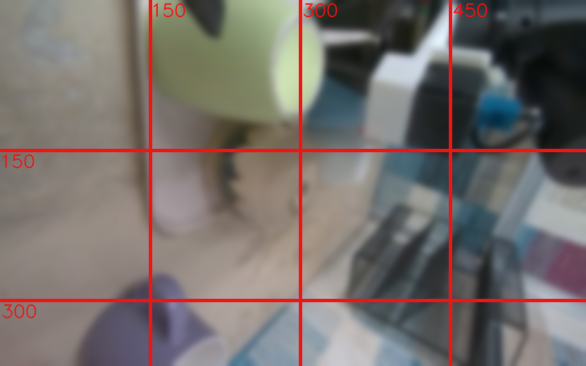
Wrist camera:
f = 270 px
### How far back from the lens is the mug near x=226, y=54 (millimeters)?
~164 mm.

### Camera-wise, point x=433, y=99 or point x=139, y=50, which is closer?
Point x=433, y=99.

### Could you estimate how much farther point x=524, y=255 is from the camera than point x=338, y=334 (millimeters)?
~203 mm.

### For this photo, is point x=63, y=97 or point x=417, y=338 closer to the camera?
Point x=63, y=97.

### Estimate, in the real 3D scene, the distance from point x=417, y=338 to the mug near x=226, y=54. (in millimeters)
~608 mm.

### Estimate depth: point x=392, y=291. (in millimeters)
~668 mm.

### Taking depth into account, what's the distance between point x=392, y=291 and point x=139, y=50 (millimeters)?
~678 mm.

